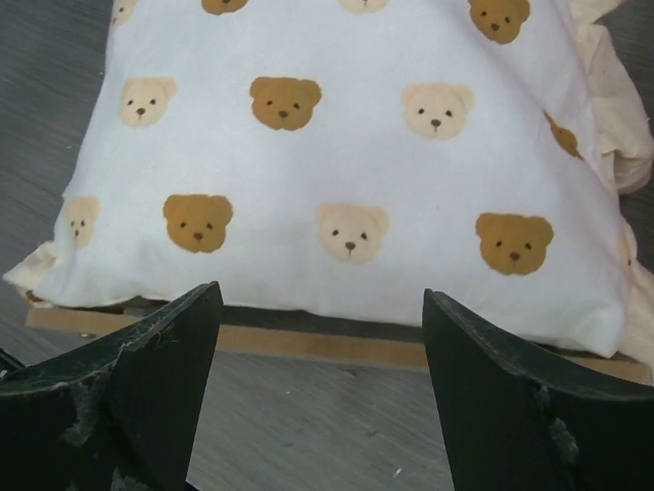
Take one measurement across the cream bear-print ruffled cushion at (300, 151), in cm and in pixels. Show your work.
Real size ≈ 30.4 cm
Edge pixels: (88, 132), (600, 178)
Size in pixels = √((600 - 88)² + (178 - 132)²) = 514 px
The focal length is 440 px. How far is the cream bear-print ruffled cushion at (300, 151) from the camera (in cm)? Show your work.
Depth = focal length × real size / size in pixels = 440 × 30.4 / 514 = 26.0 cm
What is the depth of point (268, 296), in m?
0.250
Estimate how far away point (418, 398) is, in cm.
37.1
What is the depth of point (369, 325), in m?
0.261
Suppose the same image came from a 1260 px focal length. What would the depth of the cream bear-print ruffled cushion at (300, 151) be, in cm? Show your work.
Depth = focal length × real size / size in pixels = 1260 × 30.4 / 514 = 74.5 cm
